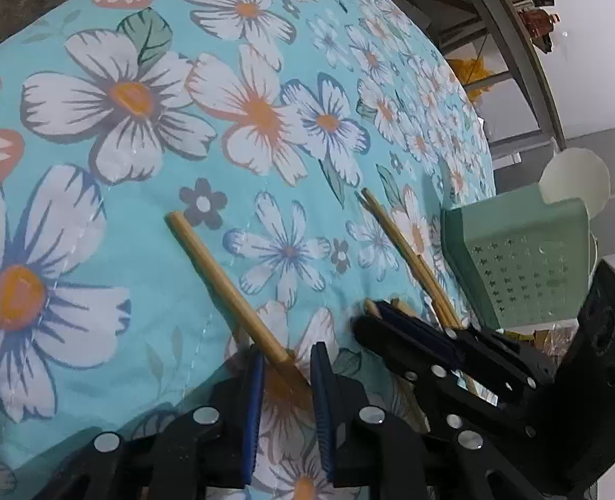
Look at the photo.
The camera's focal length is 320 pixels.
Input: Estimate the real-world distance between the spot at pixel (197, 120) and the spot at pixel (34, 208). [cm] Reply in plain English.
Output: 6.5 cm
Input: Which sits closer to the camera, the spot at pixel (280, 452) or the spot at pixel (34, 208), in this frame? Reply in plain English.
Output: Pretty sure it's the spot at pixel (34, 208).
Input: How much further from the camera does the spot at pixel (299, 290) appear to be than the spot at pixel (39, 296) in cm? Reply in plain English.
Output: The spot at pixel (299, 290) is 7.0 cm farther back.
Input: Depth reading at the spot at pixel (197, 120) in cm? Reply in plain English.
Output: I'd say 10.7 cm.
